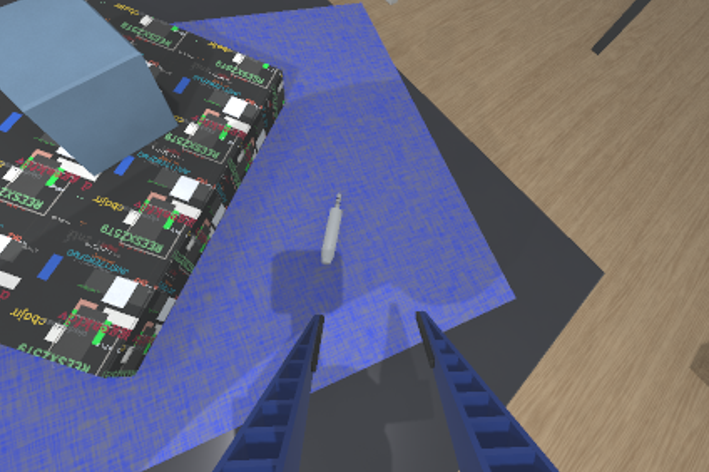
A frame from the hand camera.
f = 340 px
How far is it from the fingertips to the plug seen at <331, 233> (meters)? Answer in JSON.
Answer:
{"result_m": 0.087}
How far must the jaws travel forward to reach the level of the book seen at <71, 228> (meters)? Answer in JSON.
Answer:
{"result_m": 0.036}
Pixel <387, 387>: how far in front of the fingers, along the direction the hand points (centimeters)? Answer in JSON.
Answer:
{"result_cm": 3.0}
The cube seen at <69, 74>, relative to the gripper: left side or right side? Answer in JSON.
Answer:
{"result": "left"}
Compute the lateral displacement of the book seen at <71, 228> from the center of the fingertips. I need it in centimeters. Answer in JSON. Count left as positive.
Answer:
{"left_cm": 16.3}
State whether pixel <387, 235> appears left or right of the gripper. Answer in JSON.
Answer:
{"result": "right"}
